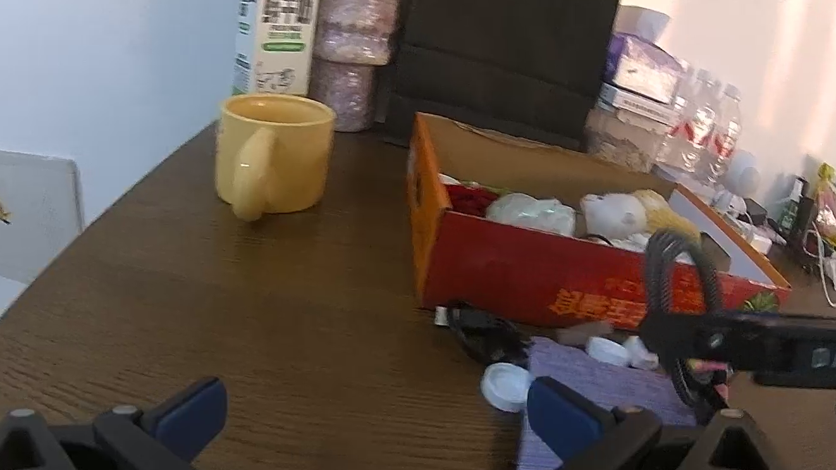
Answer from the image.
<question>Would nudging the camera rightward bring the yellow mug closer to the middle of the view?</question>
<answer>No.</answer>
<question>Gust hitting the yellow mug on its outward-facing side: would it move left or right in the photo?</question>
<answer>Right.</answer>
